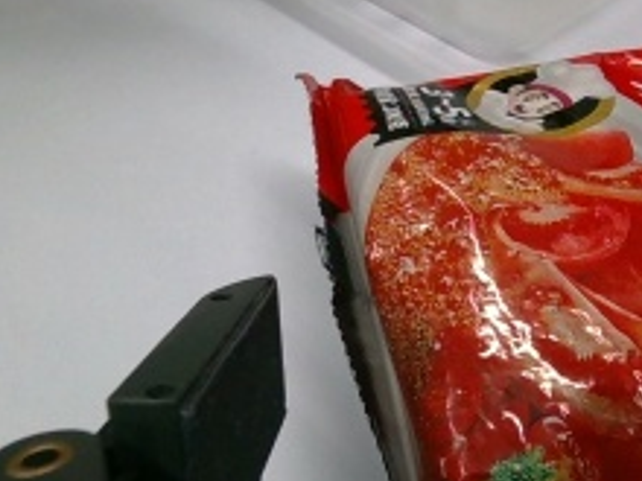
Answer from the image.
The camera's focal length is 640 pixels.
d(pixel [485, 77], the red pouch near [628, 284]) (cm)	8.5
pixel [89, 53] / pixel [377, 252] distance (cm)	19.0
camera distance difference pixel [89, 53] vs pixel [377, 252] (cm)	13.9
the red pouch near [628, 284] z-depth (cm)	11.7
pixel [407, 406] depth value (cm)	11.7
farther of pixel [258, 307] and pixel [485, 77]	pixel [485, 77]
